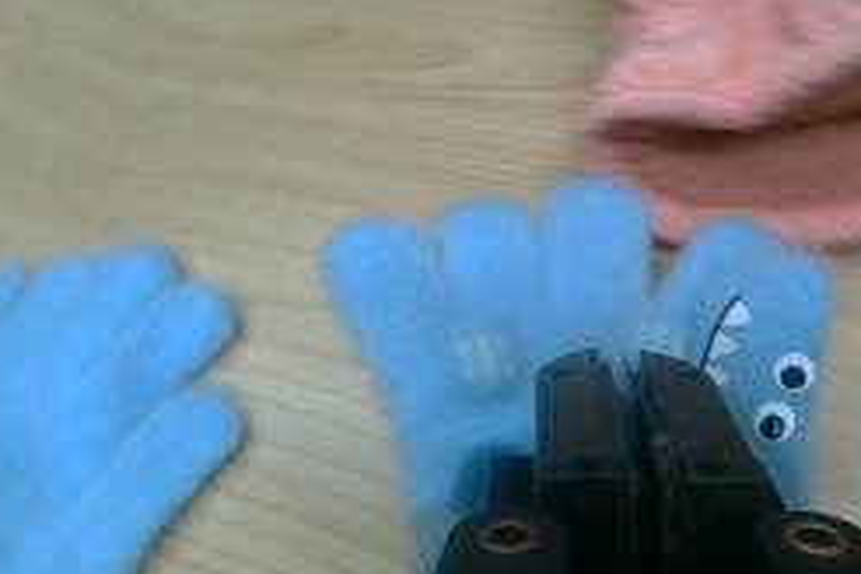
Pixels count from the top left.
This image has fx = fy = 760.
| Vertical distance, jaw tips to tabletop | 49 millimeters |
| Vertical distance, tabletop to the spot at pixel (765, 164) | 24 millimeters |
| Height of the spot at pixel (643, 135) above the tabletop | 31 millimeters |
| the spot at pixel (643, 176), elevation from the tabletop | 21 millimeters |
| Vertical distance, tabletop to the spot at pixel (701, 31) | 43 millimeters |
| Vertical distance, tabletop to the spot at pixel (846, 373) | 0 millimeters |
